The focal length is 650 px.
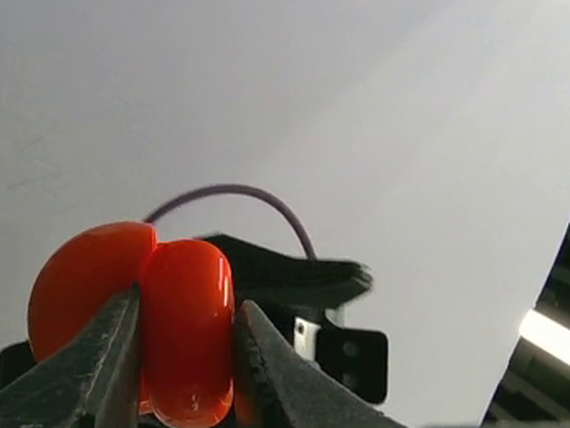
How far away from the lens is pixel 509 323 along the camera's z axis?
101.8 centimetres

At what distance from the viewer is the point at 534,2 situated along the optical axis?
875 millimetres

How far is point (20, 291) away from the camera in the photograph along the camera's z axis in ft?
2.46

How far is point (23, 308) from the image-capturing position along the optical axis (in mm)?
757

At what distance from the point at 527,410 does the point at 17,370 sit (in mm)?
2577

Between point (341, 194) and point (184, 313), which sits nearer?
point (184, 313)

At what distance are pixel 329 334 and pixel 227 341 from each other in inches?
9.20

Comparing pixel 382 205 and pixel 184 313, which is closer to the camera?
pixel 184 313

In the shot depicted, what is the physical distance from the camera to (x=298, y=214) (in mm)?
840

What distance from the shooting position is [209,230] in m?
0.81

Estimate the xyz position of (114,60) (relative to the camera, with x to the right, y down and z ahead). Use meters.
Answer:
(-0.192, -0.174, 0.714)

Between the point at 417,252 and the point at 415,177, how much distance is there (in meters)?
0.11

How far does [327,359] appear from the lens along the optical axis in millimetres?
364

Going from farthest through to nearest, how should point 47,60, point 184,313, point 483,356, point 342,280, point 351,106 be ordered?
1. point 483,356
2. point 351,106
3. point 47,60
4. point 342,280
5. point 184,313

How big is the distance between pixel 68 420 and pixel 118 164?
0.70 meters

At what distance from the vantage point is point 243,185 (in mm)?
803

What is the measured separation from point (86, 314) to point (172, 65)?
0.63 m

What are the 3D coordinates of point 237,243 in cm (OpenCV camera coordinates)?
(-2.0, 1.2, 26.4)

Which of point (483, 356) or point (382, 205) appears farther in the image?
point (483, 356)

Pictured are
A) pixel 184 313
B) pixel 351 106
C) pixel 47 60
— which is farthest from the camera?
pixel 351 106

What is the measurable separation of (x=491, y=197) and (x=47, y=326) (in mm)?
860

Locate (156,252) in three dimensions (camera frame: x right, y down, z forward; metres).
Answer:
(-0.029, 0.008, 0.142)

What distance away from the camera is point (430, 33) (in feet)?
2.74
